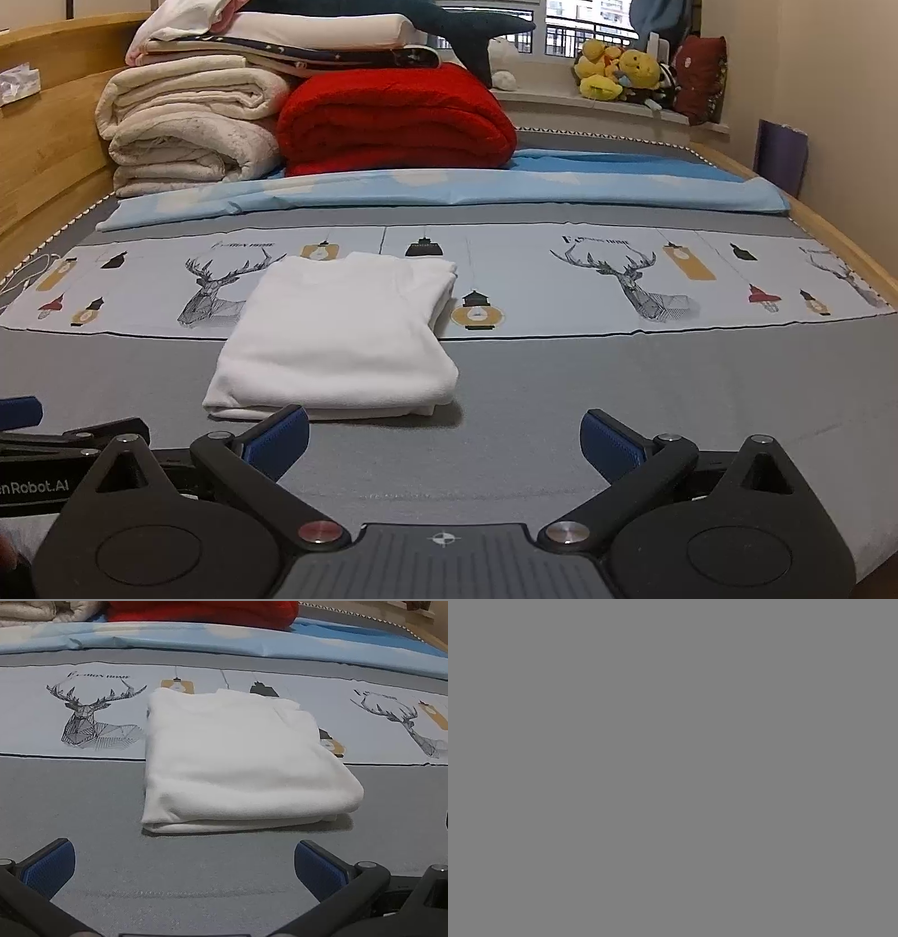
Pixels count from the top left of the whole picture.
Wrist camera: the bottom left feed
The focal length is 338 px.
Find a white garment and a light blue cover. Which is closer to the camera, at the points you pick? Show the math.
White garment: pixel (241, 761), depth ≈ 37.7 cm
Light blue cover: pixel (195, 643), depth ≈ 78.2 cm
Comparison: 37.7 < 78.2
Closer to the camera: white garment
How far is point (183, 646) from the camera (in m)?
0.777
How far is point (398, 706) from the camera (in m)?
0.649
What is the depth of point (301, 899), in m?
0.292
